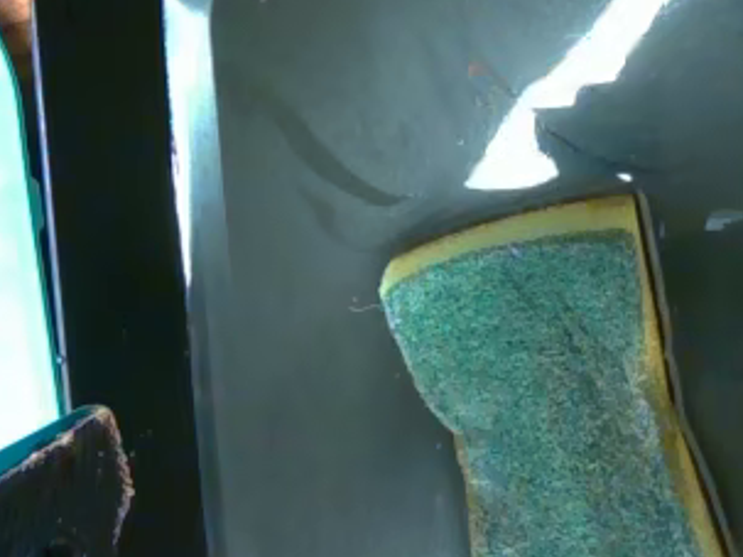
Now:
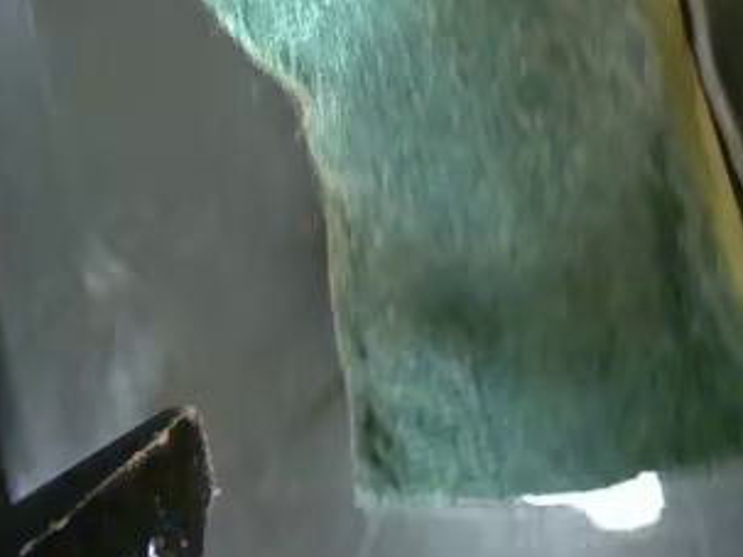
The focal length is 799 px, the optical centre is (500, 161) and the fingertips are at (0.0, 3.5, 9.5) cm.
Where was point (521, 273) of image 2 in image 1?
[587, 549]
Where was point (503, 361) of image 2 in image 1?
out of view
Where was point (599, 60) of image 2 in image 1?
[625, 427]
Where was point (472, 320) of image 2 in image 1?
out of view
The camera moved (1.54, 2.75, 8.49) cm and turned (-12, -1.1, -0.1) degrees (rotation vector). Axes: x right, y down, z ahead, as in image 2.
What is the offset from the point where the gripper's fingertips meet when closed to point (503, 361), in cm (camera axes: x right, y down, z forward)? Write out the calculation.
In image 1: out of view, so can't triangulate
Estimated depth ~ 8.4 cm
Right of the camera = (x - centre x) * depth / focal length = (503 - 500) * 8.4 / 799 = 0.0 cm
Down from the camera = (y - centre y) * depth / focal length = (361 - 161) * 8.4 / 799 = 2.1 cm
Offset = (right, down, depth) - fingertips = (0.0, 2.1, 8.4) - (0.0, 3.5, 9.5) = (0.0, -1.4, -1.1) cm
Between the fingers? maybe
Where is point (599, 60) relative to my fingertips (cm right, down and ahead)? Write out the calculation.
In image 1: (625, 427)
Lens distortion: small
With the camera's turn undone = (625, 427) rotated by (12, 1.1, 0.1) degrees = (634, 252)
Parallax in y = 252 - 60 = 192 px
Pixels from centre = 252 - 161 = 91 px
Depth = (focal length * move down - pixels from centre * move ahead) / parallax = (799 * 2.75 - 91 * 8.49) / 192 = (2197.25 - 772.59) / 192 = 1424.66 / 192 = 7.4 cm
Right of the camera = (x - centre x) * depth / focal length = (599 - 500) * 7.4 / 799 = 0.9 cm
Down from the camera = (y - centre y) * depth / focal length = (60 - 161) * 7.4 / 799 = -0.9 cm
Offset = (right, down, depth) - fingertips = (0.9, -0.9, 7.4) - (0.0, 3.5, 9.5) = (0.9, -4.4, -2.1) cm
Between the fingers? no
